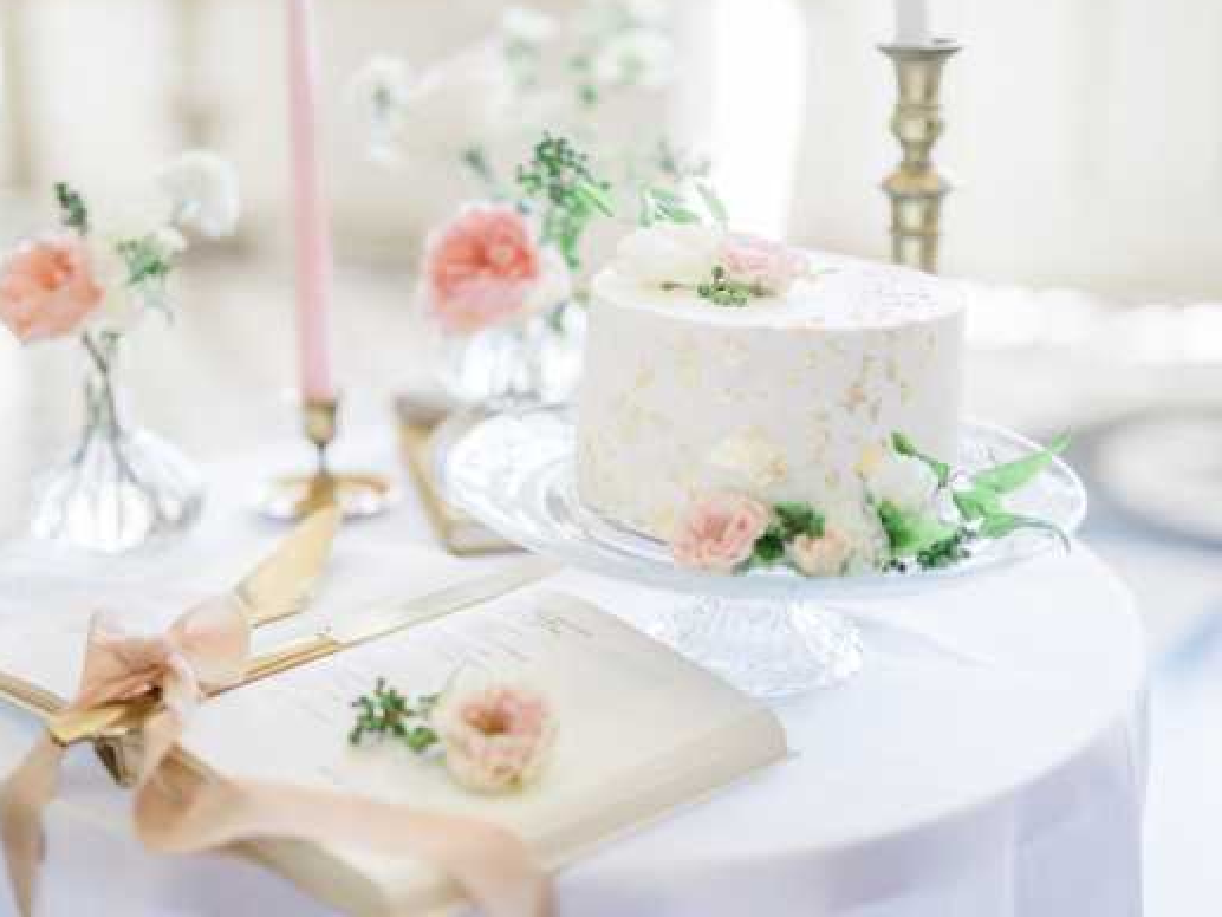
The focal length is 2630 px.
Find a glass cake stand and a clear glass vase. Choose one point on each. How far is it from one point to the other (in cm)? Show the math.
Glass cake stand: pixel (717, 606), depth ≈ 117.4 cm
Clear glass vase: pixel (114, 473), depth ≈ 134.5 cm
Offset across the image ≈ 30.1 cm
Depth offset = 134.5 − 117.4 = 17.1 cm
Total distance = √(offset across the image² + depth offset²) = √(30.1² + 17.1²) = 34.6 cm
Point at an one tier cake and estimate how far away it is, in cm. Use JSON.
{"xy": [762, 381], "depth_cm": 108.5}
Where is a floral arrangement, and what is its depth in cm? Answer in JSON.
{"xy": [856, 537], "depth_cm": 104.2}
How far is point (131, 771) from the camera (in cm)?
103.7
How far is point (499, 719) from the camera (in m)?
0.985
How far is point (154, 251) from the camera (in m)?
1.307
